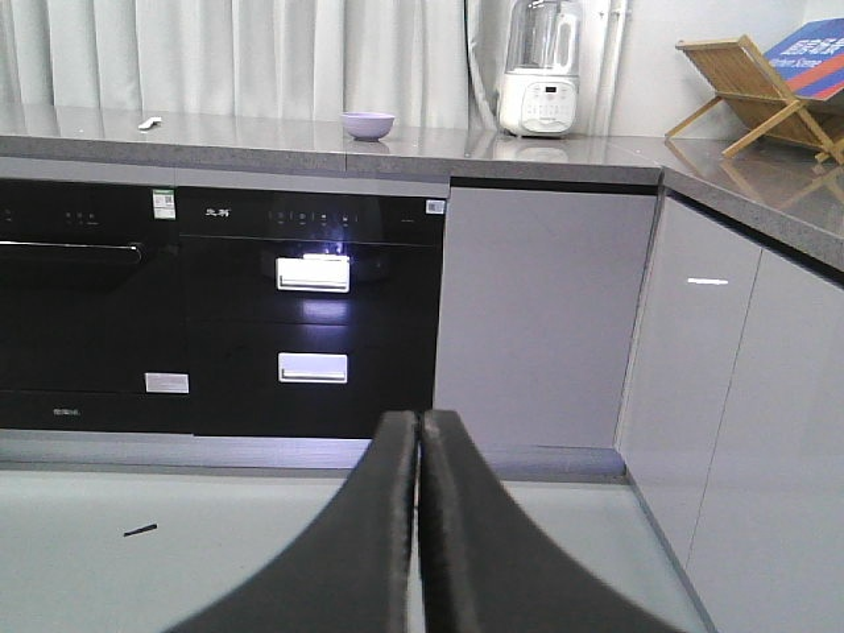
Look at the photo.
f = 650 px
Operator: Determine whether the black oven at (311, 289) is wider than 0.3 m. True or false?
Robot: True
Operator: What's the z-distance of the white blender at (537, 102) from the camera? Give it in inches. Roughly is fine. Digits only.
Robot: 69
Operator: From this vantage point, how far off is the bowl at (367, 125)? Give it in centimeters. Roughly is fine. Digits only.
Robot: 154
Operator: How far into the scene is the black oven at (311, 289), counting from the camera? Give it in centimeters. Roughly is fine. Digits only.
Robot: 150
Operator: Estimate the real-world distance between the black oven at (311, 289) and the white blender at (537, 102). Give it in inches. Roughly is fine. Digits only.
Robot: 32
